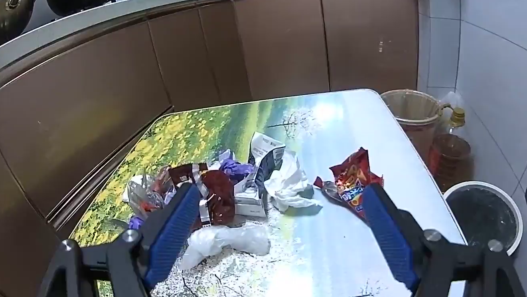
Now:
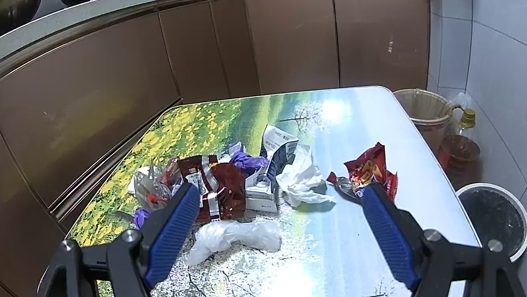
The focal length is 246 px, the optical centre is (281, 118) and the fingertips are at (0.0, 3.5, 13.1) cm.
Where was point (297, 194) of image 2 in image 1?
[284, 199]
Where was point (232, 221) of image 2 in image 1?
[222, 226]
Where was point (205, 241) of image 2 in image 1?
[197, 246]
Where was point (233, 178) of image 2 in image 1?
[222, 185]
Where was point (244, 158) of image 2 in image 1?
[233, 165]
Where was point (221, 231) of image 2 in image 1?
[212, 236]
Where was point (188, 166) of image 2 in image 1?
[179, 174]
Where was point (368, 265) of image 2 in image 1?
[353, 266]
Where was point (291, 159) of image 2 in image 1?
[279, 165]
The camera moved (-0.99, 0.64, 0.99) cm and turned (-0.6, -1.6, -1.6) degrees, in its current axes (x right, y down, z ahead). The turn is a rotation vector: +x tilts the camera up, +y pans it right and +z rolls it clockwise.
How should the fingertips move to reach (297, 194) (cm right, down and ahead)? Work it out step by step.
In image 1: (284, 199)
Lens distortion: small
Without the rotation = (284, 199) rotated by (0.6, 1.6, 1.6) degrees = (289, 196)
Parallax in x = 289 - 297 = -8 px, too small to triangulate
Estimated depth ≈ 28.0 cm
Right of the camera ≈ 1.9 cm
Down from the camera ≈ 9.0 cm
Offset = (right, down, depth) - fingertips = (1.9, 9.0, 28.0) - (0.0, 3.5, 13.1) = (1.9, 5.5, 14.9) cm
Is that point where the fingertips would close? no
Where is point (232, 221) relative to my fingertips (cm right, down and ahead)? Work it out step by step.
In image 1: (222, 226)
Lens distortion: too large to triangulate
Estimated depth ≈ 25.5 cm
Right of the camera ≈ -5.5 cm
Down from the camera ≈ 11.6 cm
Offset = (right, down, depth) - fingertips = (-5.5, 11.6, 25.5) - (0.0, 3.5, 13.1) = (-5.5, 8.1, 12.4) cm
Is that point where the fingertips would close? no
